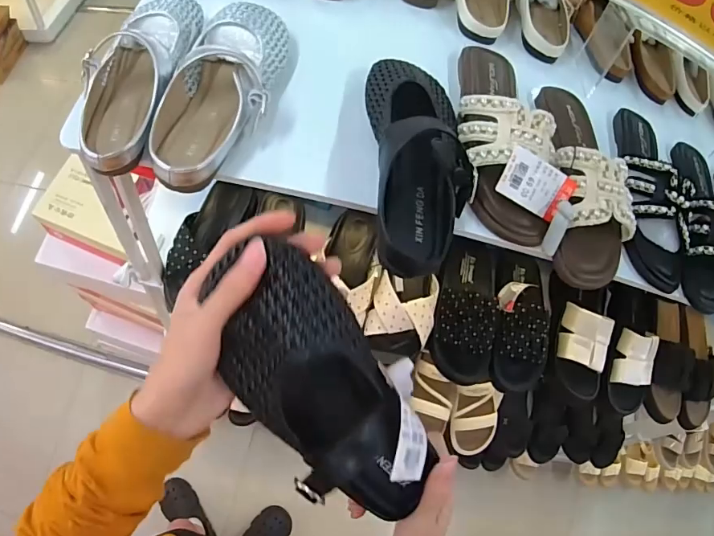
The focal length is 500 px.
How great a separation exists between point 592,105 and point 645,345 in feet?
1.312

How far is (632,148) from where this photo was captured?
1.693 feet

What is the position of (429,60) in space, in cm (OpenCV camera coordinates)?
(9.2, -23.0, 52.2)

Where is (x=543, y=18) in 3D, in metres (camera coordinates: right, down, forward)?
(0.286, -0.343, 0.605)

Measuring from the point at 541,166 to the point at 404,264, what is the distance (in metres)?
0.160

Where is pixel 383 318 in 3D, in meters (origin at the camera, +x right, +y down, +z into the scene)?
(0.036, 0.068, 0.672)

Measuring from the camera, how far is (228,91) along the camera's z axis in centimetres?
42.7

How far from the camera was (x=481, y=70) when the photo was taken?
20.01 inches

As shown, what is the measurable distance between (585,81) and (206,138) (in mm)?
503

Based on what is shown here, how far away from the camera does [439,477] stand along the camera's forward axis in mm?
321

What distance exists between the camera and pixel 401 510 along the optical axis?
33.0 cm

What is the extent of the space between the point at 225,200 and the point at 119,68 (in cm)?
30.7

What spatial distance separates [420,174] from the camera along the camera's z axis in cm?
42.4

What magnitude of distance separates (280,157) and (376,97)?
0.105 meters

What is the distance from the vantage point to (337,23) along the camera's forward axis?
0.517 metres

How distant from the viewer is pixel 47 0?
1828 mm

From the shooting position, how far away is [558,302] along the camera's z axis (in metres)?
0.780

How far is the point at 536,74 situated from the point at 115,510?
63.5cm
